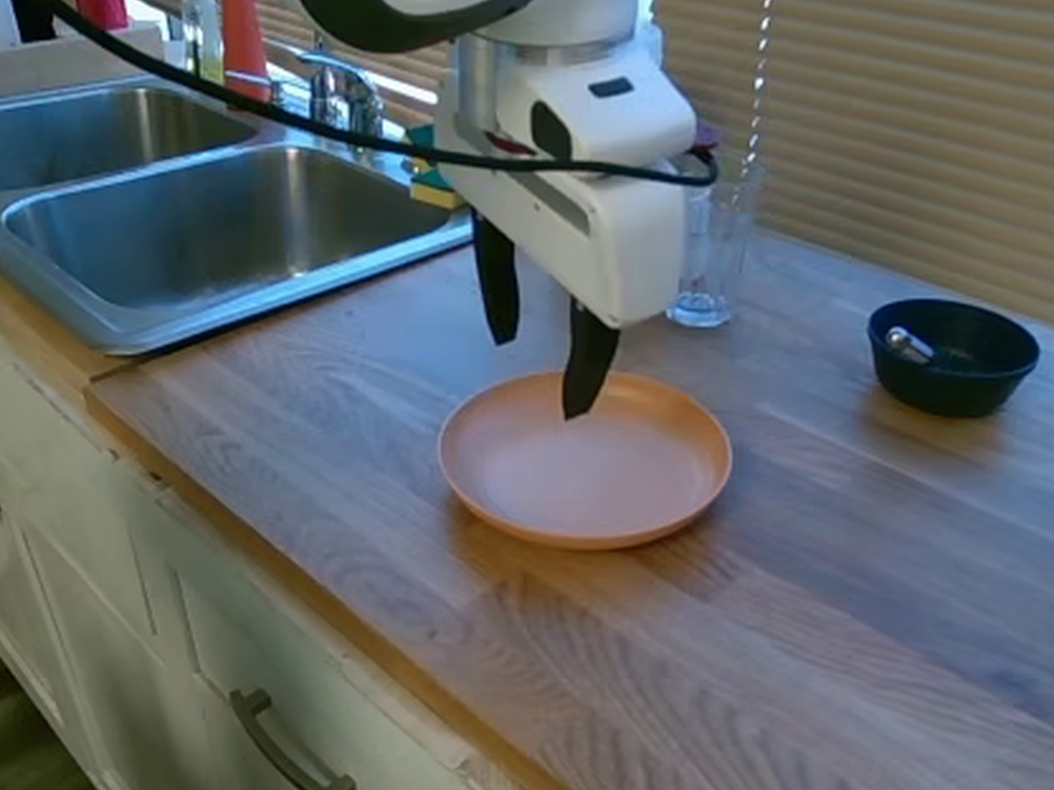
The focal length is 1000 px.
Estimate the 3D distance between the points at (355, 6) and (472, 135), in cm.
18.5
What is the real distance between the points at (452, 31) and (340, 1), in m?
0.05
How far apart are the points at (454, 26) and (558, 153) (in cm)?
7.7
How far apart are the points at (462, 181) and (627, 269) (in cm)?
16.7
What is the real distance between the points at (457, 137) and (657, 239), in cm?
17.0
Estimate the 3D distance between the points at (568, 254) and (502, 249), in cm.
10.1
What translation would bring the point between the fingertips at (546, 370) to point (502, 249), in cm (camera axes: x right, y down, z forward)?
-2.6, -7.2, -1.8
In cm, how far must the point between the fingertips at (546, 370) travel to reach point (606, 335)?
8.5
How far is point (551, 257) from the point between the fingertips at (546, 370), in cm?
11.0
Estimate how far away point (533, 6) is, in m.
0.42
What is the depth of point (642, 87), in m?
0.45
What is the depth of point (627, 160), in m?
0.44
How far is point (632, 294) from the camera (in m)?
0.47
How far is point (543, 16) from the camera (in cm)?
43.6
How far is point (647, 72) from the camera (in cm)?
46.2
